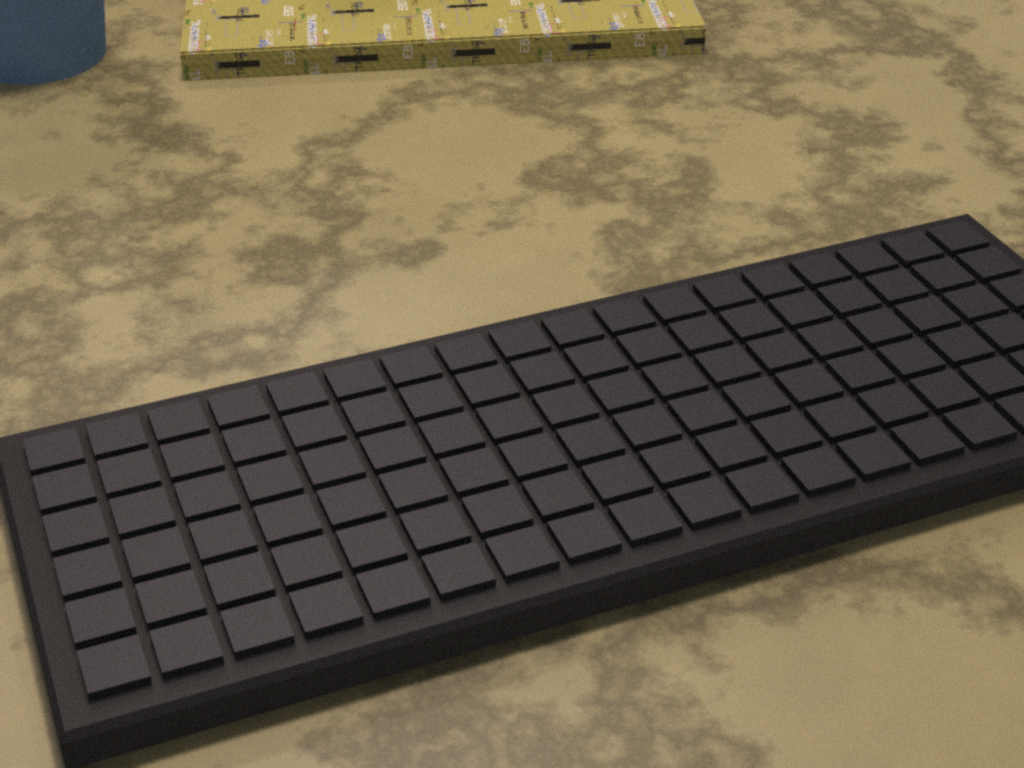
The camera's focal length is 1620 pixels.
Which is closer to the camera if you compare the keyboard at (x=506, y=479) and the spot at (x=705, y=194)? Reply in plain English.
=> That's the keyboard at (x=506, y=479).
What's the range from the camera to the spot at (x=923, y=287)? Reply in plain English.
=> The spot at (x=923, y=287) sits about 55.7 cm away.
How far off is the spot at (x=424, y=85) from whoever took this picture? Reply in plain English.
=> Estimated at 71.9 cm.
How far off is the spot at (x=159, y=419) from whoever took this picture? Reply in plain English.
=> About 49.9 cm from the camera.
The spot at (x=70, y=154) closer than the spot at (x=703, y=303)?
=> No
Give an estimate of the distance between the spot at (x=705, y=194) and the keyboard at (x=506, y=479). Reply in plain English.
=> Around 21.0 cm, point to point.
